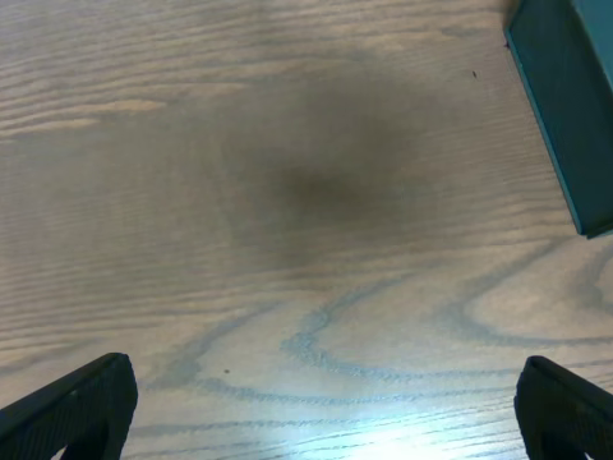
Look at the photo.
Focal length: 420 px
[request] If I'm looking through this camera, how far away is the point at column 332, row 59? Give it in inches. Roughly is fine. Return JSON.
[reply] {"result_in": 14}
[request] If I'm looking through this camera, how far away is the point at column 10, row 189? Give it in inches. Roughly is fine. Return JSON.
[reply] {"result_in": 14}
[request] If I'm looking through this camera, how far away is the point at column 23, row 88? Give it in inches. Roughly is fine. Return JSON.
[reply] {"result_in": 15}
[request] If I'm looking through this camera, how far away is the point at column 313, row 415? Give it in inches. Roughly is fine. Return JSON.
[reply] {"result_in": 11}
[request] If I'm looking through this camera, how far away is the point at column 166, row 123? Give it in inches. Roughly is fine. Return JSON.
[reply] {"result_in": 14}
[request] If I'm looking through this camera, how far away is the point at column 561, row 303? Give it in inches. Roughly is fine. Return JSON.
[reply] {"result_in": 11}
